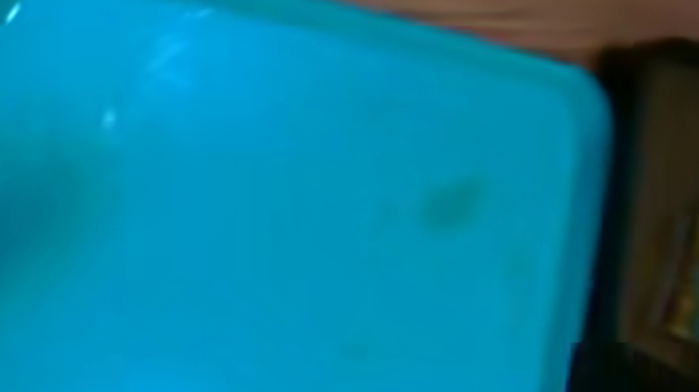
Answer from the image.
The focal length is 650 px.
How far must the end effector move forward until its tips are level with the top plate at (x=268, y=206)?
(1) 127 mm
(2) 441 mm
(3) 237 mm
(3)
The top plate at (x=268, y=206), left or right of the fingertips, and how much, in mm? A rough figure will do.
right: 6 mm
